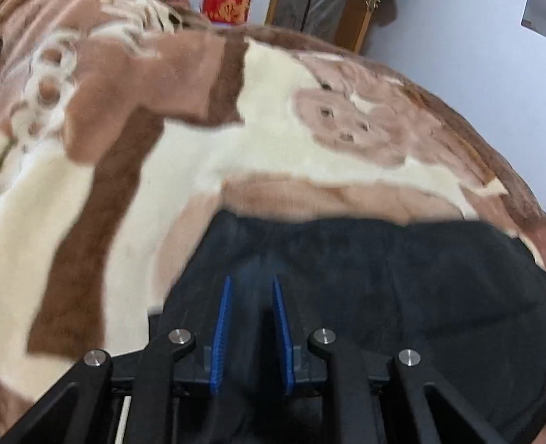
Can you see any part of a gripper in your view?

Yes, at the bottom

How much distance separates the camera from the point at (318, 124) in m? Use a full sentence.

Measured from the camera, the point at (318, 124) is 0.492 m away.

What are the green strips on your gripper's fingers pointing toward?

The strips are blue, not green; they point toward the black fabric

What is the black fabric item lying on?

A fuzzy brown and cream blanket

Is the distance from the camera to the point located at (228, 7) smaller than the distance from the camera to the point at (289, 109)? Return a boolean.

false

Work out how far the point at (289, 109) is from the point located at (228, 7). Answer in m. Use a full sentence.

The distance separating the point at (289, 109) and the point located at (228, 7) is roughly 2.129 m.

